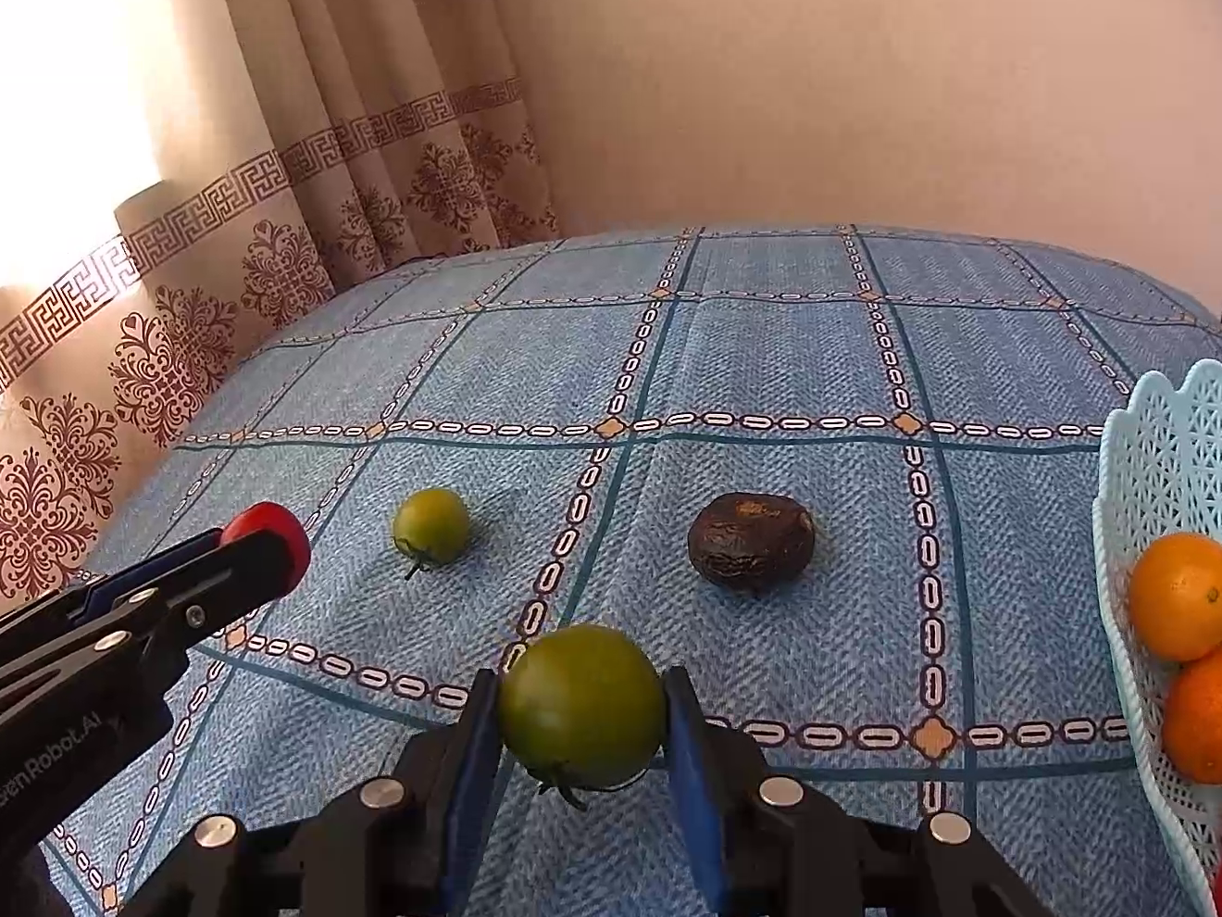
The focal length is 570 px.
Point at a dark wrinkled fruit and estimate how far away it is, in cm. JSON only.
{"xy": [749, 540], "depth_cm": 15.6}
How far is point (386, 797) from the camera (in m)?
0.07
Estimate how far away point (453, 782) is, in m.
0.08
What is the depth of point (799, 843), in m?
0.07
